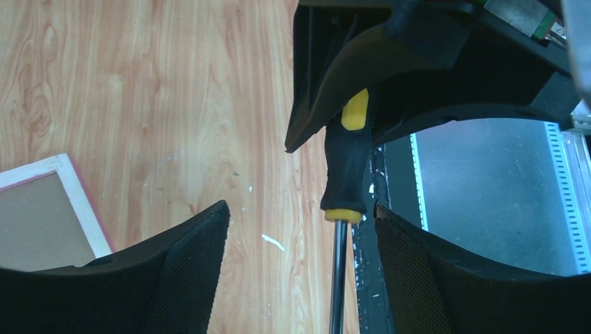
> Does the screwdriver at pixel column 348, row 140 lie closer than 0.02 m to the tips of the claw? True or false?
False
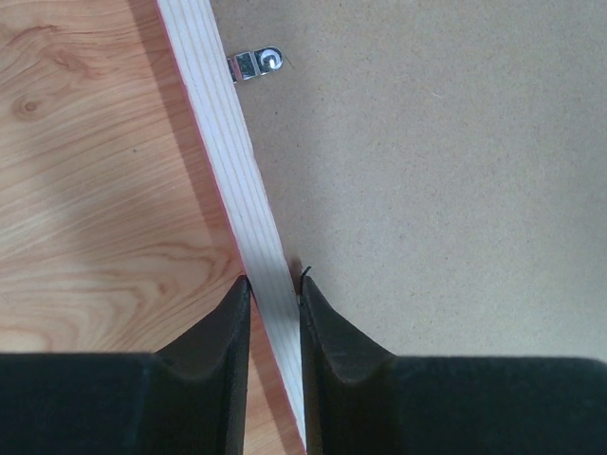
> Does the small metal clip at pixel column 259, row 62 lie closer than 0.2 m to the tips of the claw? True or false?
True
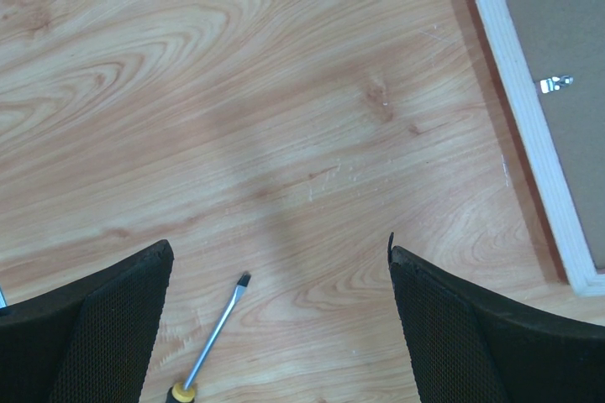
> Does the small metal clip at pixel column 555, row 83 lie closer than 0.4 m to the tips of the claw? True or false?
True
